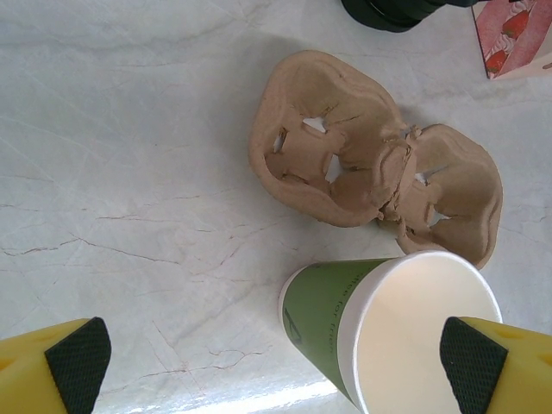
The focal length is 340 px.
Pushing the brown moulded-pulp two-cup carrier to the cup moves it, in depth from the camera, closer
The gripper lines up with the cup by moving to the right.
Vertical direction in the photo, the brown moulded-pulp two-cup carrier to the cup: down.
